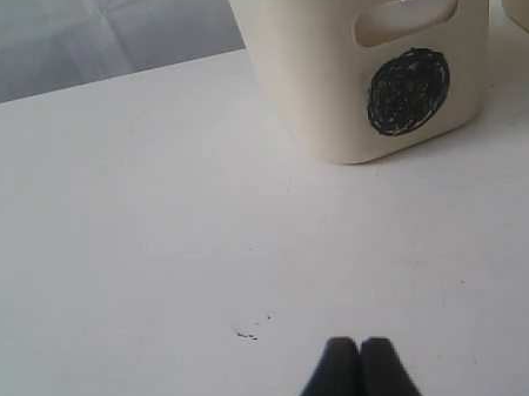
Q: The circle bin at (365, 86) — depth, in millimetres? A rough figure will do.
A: 414 mm
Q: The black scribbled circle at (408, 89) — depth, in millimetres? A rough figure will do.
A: 430 mm
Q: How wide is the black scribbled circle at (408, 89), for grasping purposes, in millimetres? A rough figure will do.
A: 69 mm
